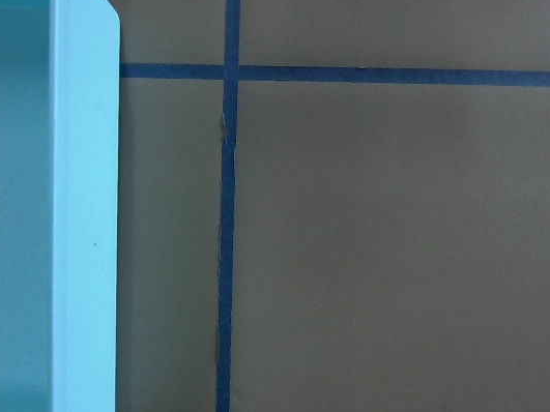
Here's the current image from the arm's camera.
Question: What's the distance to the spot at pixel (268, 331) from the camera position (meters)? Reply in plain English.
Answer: The spot at pixel (268, 331) sits about 0.344m away.

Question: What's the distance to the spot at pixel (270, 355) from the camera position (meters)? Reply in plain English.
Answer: The spot at pixel (270, 355) sits about 0.345m away.

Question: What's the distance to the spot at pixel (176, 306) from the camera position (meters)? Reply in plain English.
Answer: The spot at pixel (176, 306) sits about 0.347m away.

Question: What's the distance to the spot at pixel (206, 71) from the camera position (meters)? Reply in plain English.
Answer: The spot at pixel (206, 71) sits about 0.336m away.

